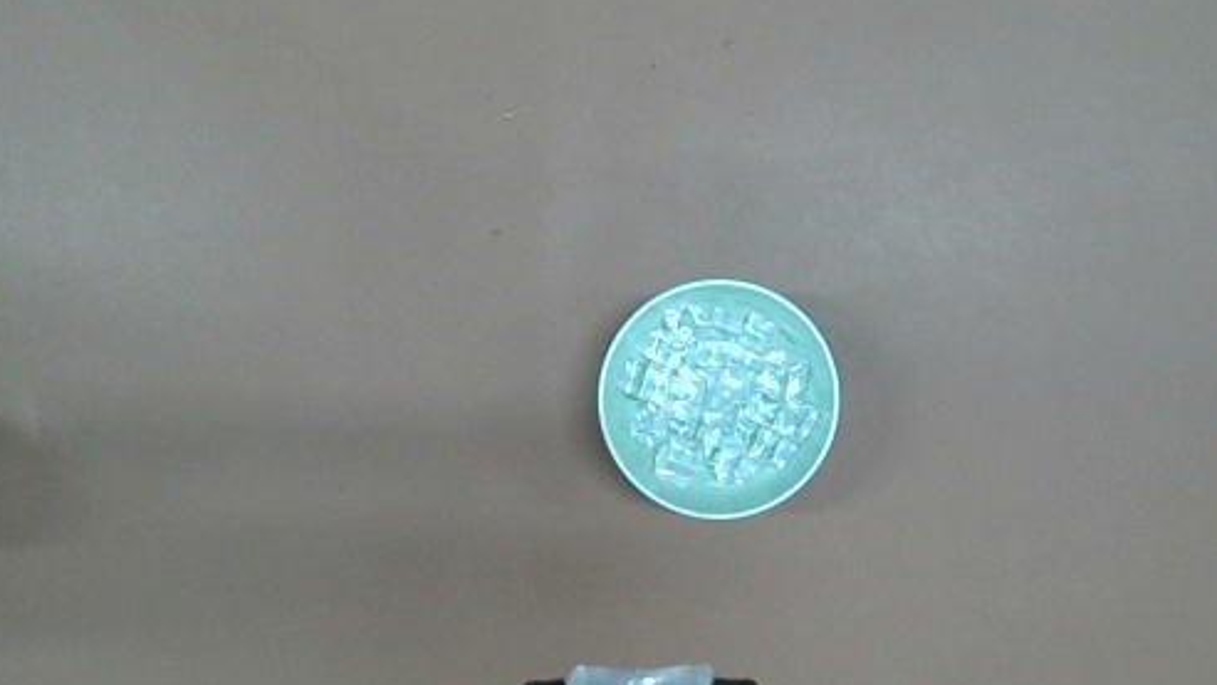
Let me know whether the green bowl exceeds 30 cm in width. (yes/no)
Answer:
no
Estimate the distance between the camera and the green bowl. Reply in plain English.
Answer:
It's 55.8 cm away.
